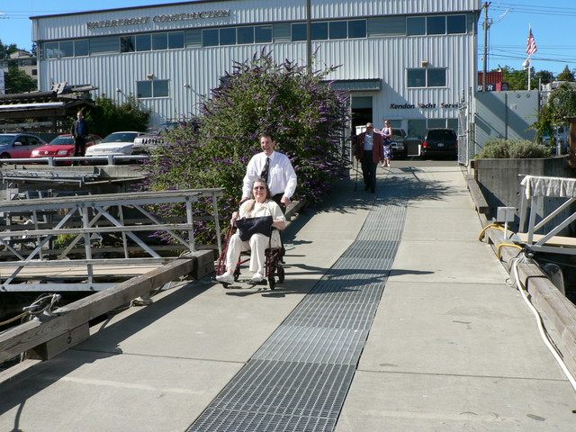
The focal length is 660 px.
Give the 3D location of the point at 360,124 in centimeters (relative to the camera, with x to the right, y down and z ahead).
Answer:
(464, -584, 4234)

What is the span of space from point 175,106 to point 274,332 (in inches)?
1599

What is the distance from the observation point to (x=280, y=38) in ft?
140

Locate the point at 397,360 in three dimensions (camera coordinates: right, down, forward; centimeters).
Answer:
(88, 116, 532)

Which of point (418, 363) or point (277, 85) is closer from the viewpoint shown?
point (418, 363)

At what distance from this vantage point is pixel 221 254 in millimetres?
8523

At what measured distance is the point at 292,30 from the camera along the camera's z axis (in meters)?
42.3

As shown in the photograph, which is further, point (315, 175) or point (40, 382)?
point (315, 175)

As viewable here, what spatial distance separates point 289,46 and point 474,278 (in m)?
35.7

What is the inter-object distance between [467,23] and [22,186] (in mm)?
29757

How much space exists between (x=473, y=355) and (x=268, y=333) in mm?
1868

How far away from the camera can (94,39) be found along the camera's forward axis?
153ft

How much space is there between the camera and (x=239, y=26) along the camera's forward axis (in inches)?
1711

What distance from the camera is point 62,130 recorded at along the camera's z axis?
35.1 metres

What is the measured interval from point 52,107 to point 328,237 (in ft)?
74.0

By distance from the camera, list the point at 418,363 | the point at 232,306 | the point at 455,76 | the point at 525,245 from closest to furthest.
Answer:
the point at 418,363, the point at 232,306, the point at 525,245, the point at 455,76

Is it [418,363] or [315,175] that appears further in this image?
[315,175]

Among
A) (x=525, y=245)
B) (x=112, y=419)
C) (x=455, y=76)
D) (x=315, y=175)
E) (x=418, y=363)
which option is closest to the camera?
(x=112, y=419)

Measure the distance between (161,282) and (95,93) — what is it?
42131mm

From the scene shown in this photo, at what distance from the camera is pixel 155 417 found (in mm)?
4184

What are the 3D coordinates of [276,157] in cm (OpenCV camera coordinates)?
(-14, -75, 844)

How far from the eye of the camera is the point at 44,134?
111ft

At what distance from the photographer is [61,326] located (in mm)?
5492
